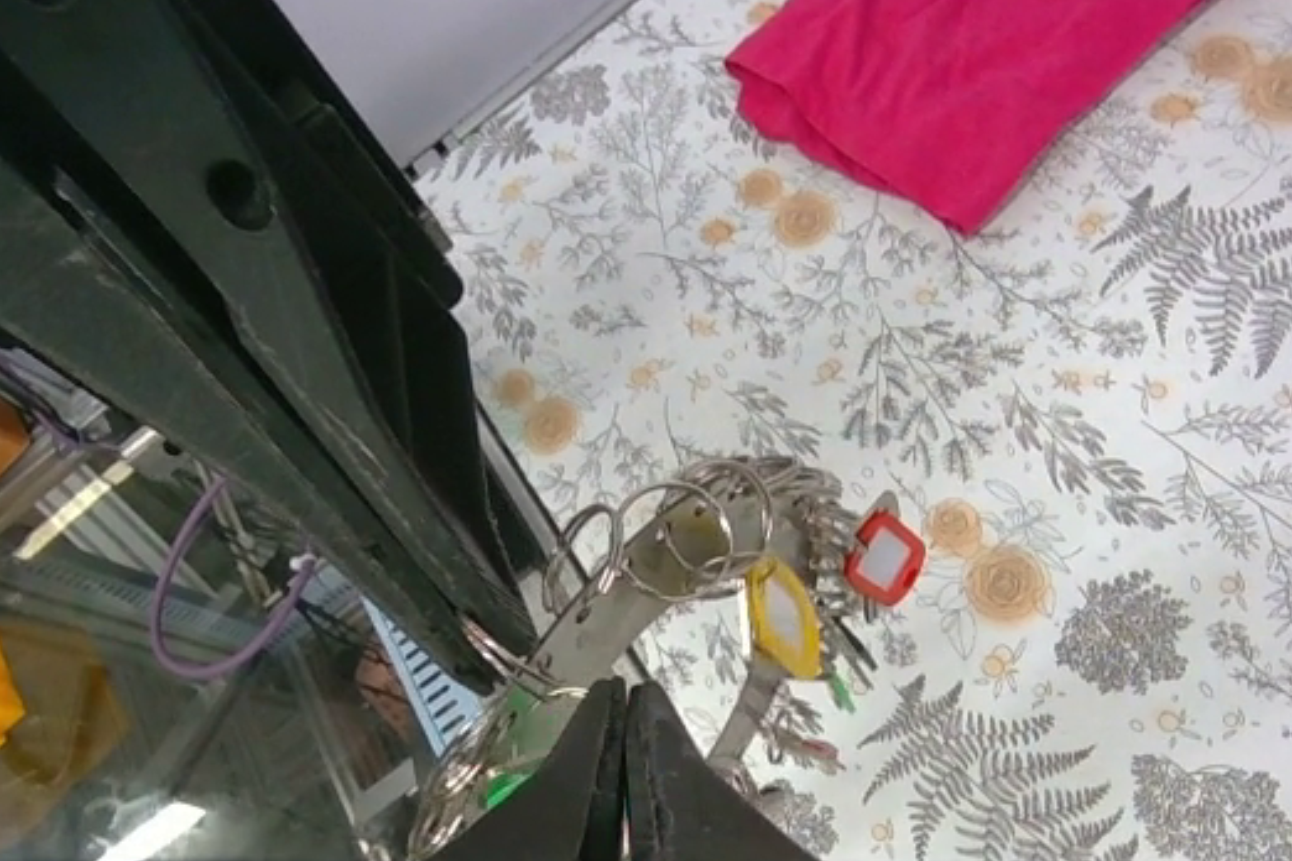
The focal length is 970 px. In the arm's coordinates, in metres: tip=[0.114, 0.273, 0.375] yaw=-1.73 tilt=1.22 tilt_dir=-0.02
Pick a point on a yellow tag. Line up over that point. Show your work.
Yellow tag: pixel (783, 614)
Spot straight below the gripper: (901, 840)
Error right in the picture ~ 0.014 m (measured parallel to the ground, though from here the point appears left of the landing spot)
Error up in the picture ~ 0.026 m
Picture right, in the arm's axes = (cos(yaw), sin(yaw)) = (cos(-1.73), sin(-1.73)) = (-0.159, -0.987)
Picture up, in the arm's axes = (-sin(yaw), cos(yaw)) = (0.987, -0.159)
Move = error right * picture right + error up * picture up = 0.014 * (-0.159, -0.987) + 0.026 * (0.987, -0.159) = (0.023, -0.018) m
New position = tip + move = (0.114, 0.273) + (0.023, -0.018) = (0.137, 0.255) m
Distance to move = sqrt(0.023**2 + (-0.018)**2) = 0.029 m
Lined up already (within 0.02 m)? 0.029 >= 0.02, so no
